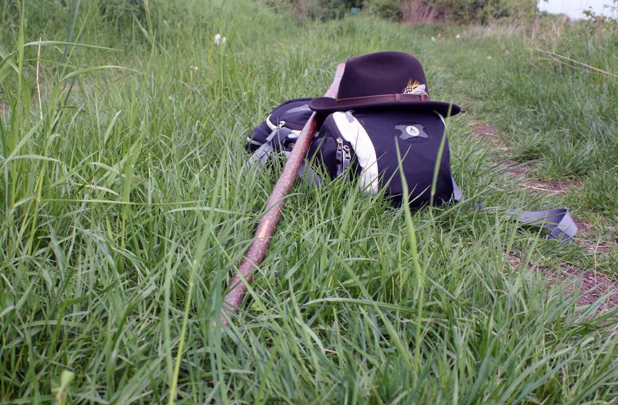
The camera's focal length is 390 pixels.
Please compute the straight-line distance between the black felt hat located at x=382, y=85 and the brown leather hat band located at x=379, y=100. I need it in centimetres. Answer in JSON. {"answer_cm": 5.0}
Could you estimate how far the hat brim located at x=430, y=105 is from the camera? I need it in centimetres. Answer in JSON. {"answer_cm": 86.3}
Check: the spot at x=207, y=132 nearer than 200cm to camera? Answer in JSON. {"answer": true}
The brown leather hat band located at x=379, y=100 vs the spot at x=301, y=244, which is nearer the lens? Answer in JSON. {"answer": "spot at x=301, y=244"}
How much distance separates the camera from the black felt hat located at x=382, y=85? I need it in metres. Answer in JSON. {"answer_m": 0.921}
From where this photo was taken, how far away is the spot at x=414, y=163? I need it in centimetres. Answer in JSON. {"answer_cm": 80.5}
